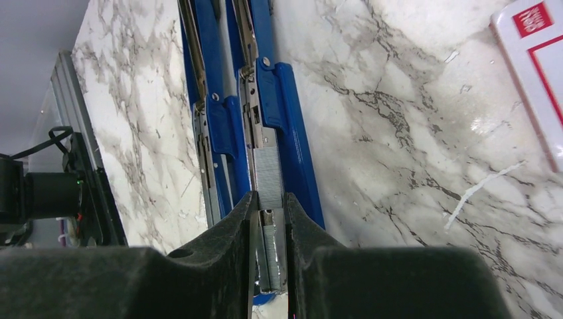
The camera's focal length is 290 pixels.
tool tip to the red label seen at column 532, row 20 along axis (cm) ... 3.1
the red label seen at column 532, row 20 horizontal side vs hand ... right
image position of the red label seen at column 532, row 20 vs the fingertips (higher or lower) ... higher
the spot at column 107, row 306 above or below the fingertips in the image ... below
